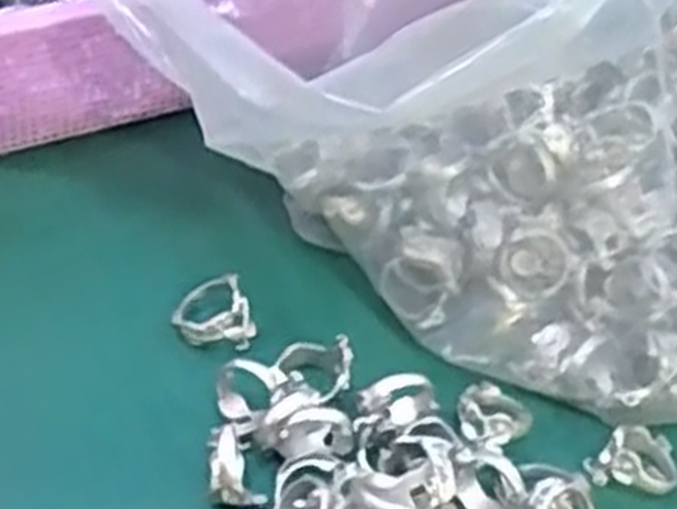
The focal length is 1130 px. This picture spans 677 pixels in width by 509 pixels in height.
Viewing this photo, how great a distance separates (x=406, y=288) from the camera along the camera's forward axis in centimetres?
41.2

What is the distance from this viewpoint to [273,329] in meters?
0.407

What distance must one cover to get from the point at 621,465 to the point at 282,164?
159mm

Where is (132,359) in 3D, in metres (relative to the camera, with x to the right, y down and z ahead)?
(-0.072, 0.037, 0.394)

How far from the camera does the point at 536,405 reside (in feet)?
1.268

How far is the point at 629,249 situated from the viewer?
39.7cm

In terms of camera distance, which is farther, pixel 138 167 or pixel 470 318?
pixel 138 167

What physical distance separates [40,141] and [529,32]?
9.53 inches

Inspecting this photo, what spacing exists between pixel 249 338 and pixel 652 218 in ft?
0.482

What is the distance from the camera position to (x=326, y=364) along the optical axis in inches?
15.42

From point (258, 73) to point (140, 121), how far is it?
0.559 ft

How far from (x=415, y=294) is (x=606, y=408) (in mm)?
79

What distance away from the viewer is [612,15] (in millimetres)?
302

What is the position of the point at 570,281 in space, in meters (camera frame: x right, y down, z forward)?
(0.081, 0.009, 0.396)

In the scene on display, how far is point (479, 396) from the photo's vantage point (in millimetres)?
384

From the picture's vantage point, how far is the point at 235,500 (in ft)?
1.122

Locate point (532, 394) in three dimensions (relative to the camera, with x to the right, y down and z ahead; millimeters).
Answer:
(67, 49, 390)

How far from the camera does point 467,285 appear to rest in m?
0.397

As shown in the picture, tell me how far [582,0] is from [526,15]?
0.049 ft
